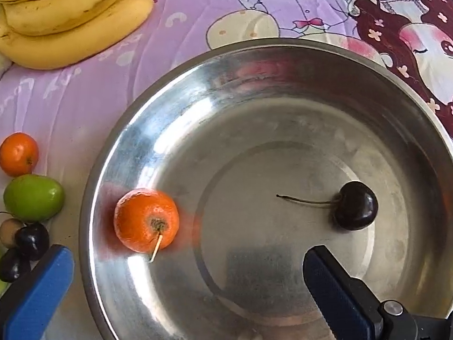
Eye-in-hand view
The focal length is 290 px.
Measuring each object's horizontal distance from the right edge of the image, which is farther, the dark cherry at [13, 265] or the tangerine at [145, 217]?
the dark cherry
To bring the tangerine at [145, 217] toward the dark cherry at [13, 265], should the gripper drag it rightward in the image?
no
